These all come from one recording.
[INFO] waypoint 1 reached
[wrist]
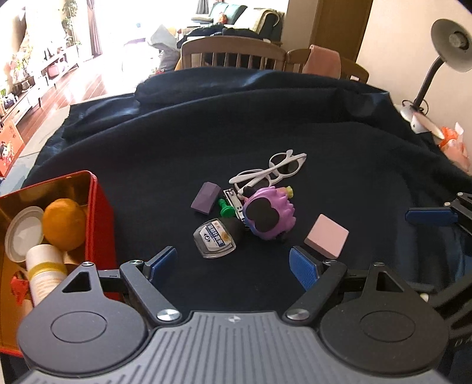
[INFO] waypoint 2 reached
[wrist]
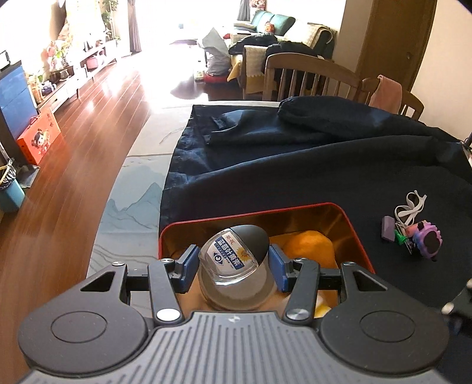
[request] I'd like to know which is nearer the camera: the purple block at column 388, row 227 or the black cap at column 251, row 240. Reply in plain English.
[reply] The black cap, by the look of it.
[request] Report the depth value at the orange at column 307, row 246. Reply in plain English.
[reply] It's about 18.5 centimeters away.
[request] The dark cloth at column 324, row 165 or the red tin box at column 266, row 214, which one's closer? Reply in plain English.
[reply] The nearer one is the red tin box.
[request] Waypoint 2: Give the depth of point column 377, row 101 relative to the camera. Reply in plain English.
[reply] It's 82.7 centimeters away.
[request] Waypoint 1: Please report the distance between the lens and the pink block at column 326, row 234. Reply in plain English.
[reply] Depth: 23.1 centimeters.
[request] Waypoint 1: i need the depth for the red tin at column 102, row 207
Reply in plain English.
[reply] Looks like 19.7 centimeters.
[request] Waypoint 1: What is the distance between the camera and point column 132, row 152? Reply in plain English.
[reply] Depth: 28.5 centimeters.
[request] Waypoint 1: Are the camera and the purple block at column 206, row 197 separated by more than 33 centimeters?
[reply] nope
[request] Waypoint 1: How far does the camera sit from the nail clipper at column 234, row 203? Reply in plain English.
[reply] I'd say 25.0 centimeters.
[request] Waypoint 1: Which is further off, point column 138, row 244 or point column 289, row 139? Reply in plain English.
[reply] Point column 289, row 139, it's more distant.
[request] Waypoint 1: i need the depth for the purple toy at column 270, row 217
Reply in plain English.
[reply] About 20.2 centimeters from the camera.
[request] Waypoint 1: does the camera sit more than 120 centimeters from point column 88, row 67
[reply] yep
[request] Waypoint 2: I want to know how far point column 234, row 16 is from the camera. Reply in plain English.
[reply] Close to 320.0 centimeters.
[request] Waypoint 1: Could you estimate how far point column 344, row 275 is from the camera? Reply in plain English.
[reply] I'd estimate 8.7 centimeters.
